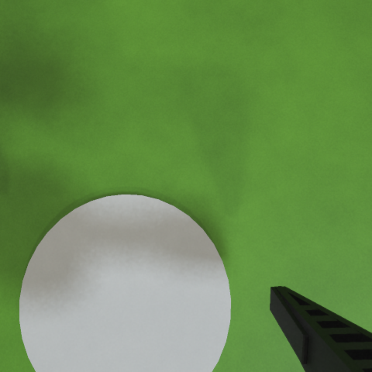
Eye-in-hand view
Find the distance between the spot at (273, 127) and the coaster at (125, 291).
My estimate is 10.6 cm.
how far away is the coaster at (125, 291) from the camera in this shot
The depth is 14.4 cm.
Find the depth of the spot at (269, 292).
The spot at (269, 292) sits about 14.4 cm away.
